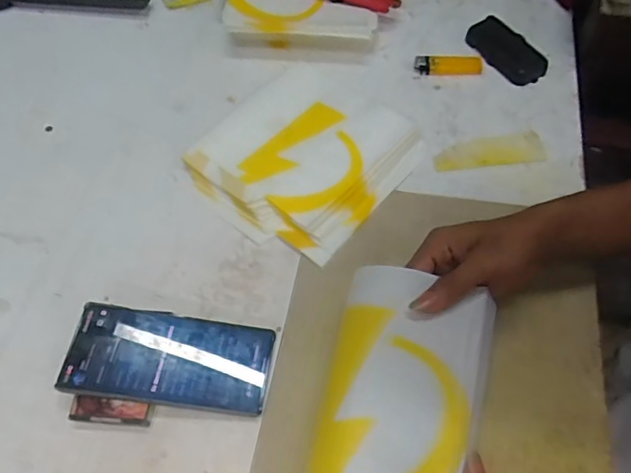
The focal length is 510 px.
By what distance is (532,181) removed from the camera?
1.712 feet

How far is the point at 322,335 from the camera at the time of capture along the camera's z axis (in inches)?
18.33

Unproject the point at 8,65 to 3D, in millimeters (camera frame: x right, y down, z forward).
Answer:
(-368, -206, 656)

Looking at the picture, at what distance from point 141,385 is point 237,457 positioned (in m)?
0.098

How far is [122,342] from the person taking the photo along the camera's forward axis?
446 mm

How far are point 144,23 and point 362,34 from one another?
0.294m

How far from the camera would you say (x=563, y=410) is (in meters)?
0.414

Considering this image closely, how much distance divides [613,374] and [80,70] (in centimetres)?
69.7

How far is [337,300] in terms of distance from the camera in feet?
1.571

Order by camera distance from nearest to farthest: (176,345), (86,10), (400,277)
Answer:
(400,277), (176,345), (86,10)

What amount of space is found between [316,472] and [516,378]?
0.197 metres

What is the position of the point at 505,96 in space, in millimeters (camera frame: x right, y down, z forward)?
(224, -165, 587)

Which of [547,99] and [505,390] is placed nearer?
[505,390]

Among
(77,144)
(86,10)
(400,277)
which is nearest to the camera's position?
(400,277)

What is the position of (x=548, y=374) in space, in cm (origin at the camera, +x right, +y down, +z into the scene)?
(20.2, 11.9, 42.7)

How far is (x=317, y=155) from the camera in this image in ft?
1.790

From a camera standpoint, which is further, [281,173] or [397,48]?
[397,48]

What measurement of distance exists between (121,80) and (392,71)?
33.1 centimetres

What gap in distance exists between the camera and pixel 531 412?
0.415 meters

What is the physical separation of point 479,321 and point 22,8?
2.291 ft

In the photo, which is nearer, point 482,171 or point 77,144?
point 482,171

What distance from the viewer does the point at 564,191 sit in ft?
1.716

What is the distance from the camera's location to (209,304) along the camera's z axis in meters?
0.494
